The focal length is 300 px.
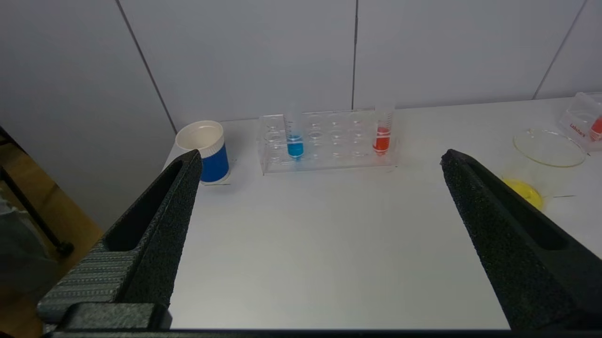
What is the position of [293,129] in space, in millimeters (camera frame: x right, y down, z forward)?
(-7, -62, 513)

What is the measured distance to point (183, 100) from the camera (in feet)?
2.17

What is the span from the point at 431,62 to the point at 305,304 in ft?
1.68

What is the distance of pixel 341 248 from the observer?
0.45 meters

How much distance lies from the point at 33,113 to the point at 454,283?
91.9 cm

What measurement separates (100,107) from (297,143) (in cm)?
47.7

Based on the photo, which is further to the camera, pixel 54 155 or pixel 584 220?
pixel 54 155

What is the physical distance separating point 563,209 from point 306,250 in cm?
40.1

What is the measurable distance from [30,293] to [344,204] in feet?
3.86

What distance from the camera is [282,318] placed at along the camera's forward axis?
0.39 meters

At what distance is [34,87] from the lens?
642 mm

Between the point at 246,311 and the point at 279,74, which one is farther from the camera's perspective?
the point at 279,74

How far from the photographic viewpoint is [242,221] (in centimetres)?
50.3

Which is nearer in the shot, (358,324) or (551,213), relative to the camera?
(358,324)

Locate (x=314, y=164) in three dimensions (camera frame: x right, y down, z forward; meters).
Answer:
(0.032, -0.005, 0.577)

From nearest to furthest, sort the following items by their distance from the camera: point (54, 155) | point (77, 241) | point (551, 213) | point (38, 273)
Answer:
1. point (551, 213)
2. point (54, 155)
3. point (38, 273)
4. point (77, 241)

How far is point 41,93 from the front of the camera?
654 mm

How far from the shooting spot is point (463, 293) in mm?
394

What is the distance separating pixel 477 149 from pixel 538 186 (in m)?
0.12

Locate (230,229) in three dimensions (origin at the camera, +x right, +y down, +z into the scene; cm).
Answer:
(-11.0, 10.2, 49.5)

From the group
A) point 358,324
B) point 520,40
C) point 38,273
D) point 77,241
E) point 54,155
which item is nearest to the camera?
point 358,324

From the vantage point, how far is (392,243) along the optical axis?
45.2 cm

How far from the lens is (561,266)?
0.217 ft
